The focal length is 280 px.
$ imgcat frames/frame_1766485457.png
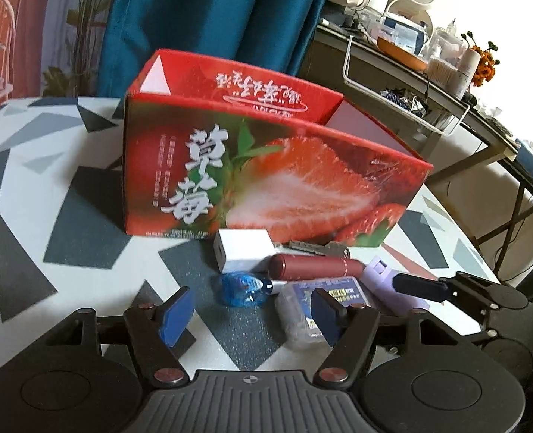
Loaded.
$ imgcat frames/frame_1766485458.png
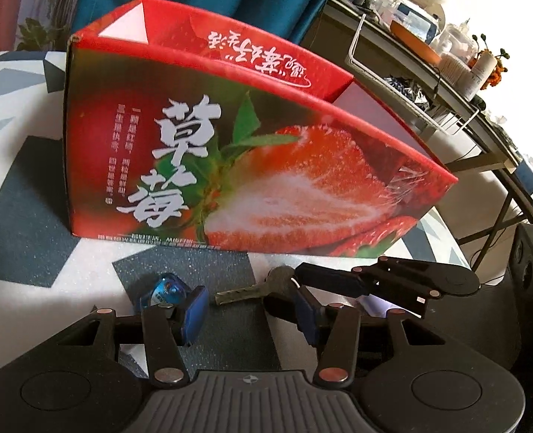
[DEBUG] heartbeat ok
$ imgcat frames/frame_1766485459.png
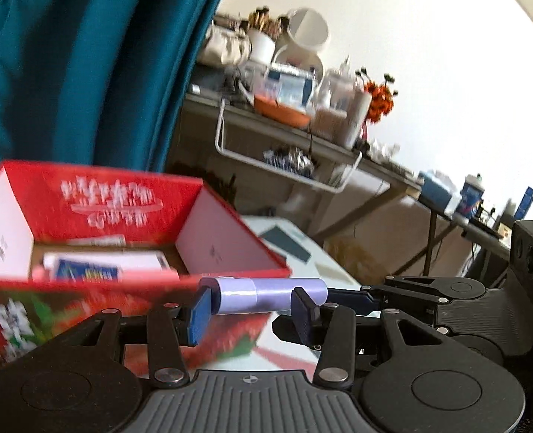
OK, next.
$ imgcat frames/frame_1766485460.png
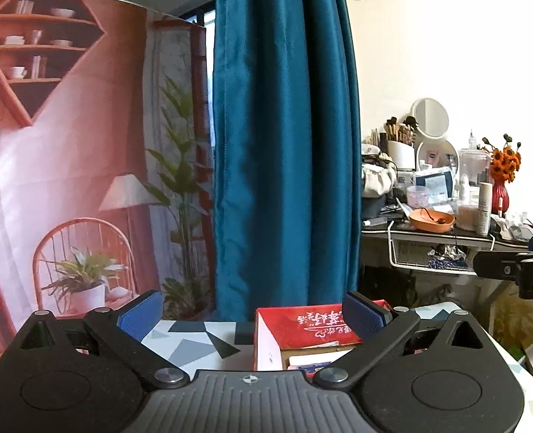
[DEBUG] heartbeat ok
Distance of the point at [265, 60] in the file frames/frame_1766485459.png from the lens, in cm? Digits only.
87.7
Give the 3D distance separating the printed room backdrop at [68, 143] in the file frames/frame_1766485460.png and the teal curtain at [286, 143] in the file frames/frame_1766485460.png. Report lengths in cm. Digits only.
71.1
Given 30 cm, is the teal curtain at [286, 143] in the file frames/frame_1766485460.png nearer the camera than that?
No.
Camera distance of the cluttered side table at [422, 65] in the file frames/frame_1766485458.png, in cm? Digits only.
50.2
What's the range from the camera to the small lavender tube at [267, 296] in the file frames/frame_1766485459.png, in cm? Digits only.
15.6
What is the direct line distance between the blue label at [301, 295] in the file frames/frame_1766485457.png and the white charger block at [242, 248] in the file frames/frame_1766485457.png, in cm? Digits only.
6.3
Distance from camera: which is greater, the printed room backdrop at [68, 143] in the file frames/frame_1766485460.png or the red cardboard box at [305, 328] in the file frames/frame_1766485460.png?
printed room backdrop
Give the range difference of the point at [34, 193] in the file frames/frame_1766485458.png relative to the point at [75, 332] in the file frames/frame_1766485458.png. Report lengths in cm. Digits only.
8.6
